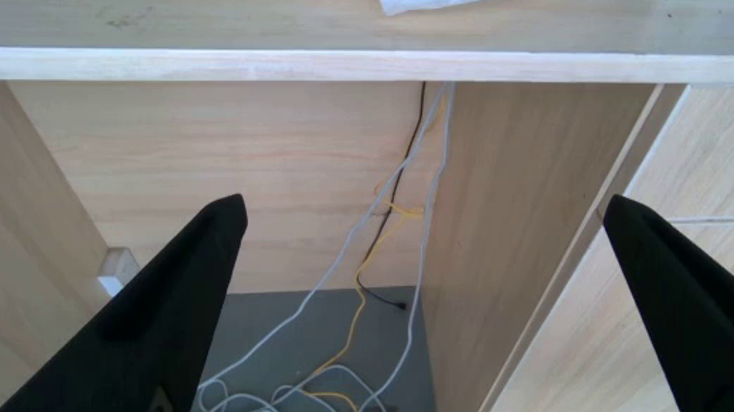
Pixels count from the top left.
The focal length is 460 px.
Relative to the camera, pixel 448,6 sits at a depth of 27.2 cm.
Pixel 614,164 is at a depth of 34.2 cm.
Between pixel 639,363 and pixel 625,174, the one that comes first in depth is pixel 625,174.
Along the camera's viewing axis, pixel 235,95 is 81.2 cm out.
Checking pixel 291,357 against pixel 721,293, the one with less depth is pixel 721,293.
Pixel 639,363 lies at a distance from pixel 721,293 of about 57.6 cm.
